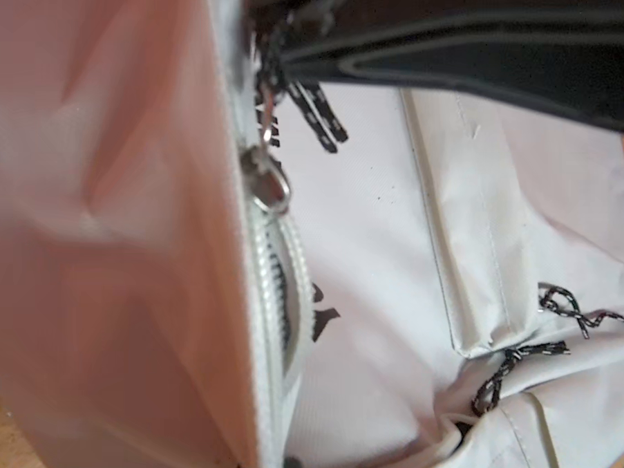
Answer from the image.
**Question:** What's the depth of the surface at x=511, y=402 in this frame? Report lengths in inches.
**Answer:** The surface at x=511, y=402 lies at roughly 10.2 inches from the camera.

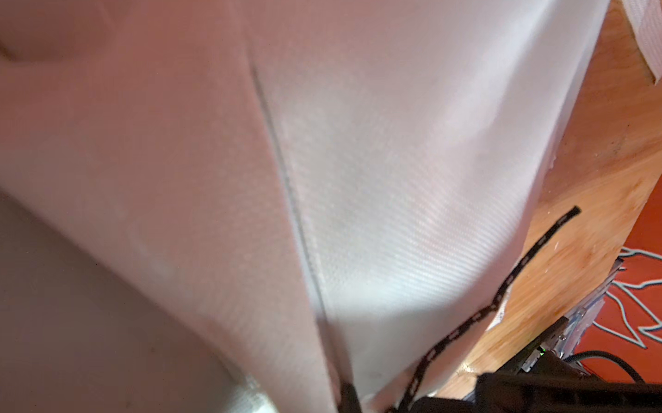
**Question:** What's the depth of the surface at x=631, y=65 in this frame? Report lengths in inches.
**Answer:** The surface at x=631, y=65 lies at roughly 10.2 inches from the camera.

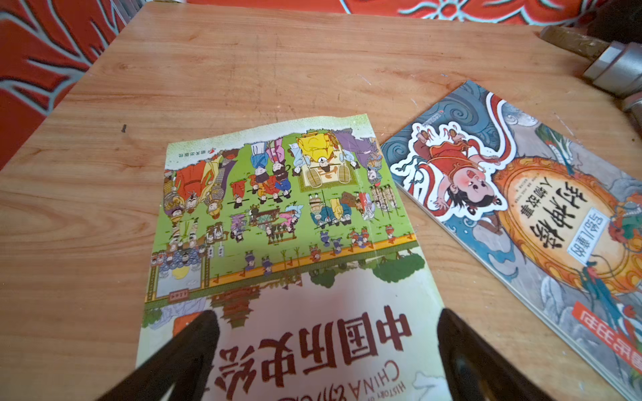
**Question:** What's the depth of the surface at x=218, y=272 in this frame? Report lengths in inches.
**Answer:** The surface at x=218, y=272 lies at roughly 6.1 inches from the camera.

